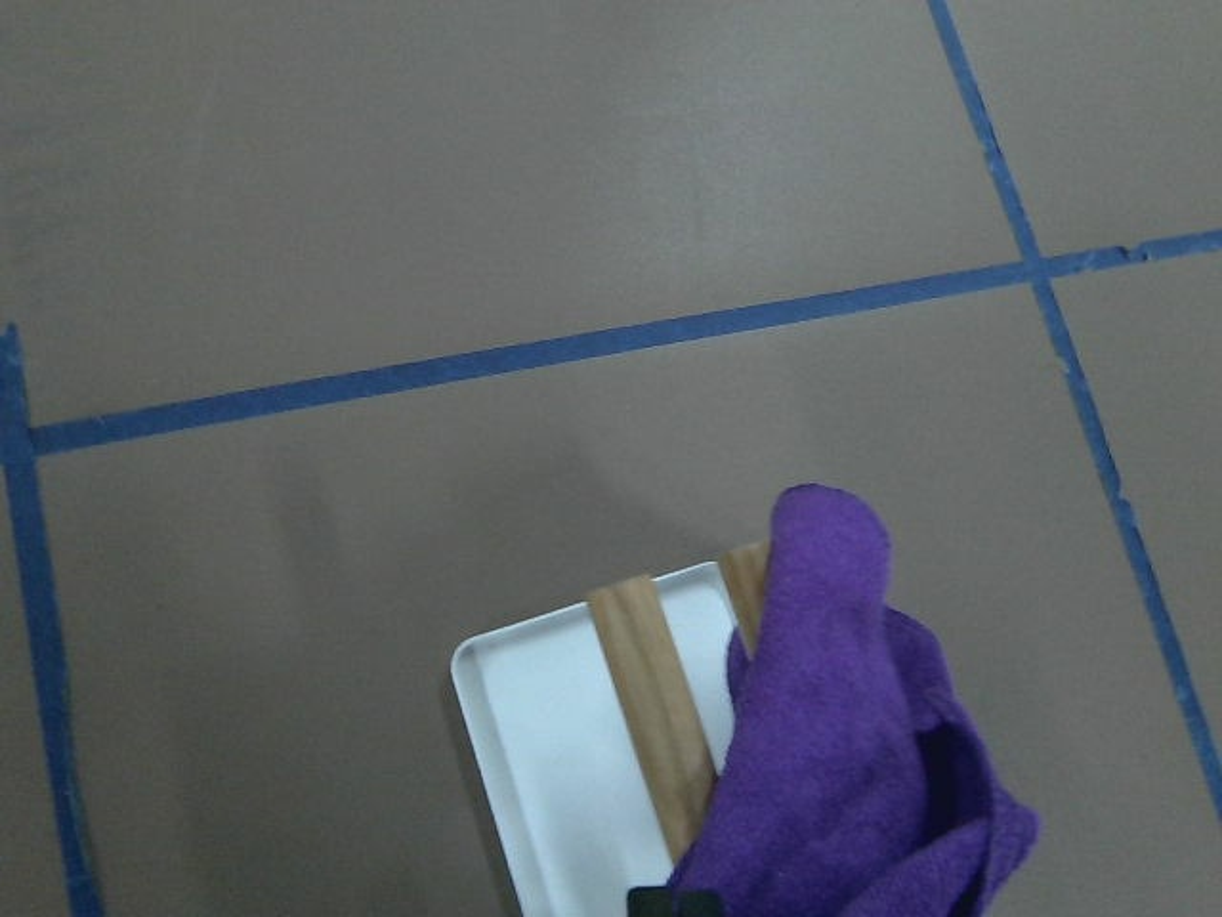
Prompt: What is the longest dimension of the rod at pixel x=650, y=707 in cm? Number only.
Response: 6.2

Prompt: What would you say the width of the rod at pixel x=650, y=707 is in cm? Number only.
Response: 1.7

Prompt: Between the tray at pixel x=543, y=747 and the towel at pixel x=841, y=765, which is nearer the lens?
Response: towel

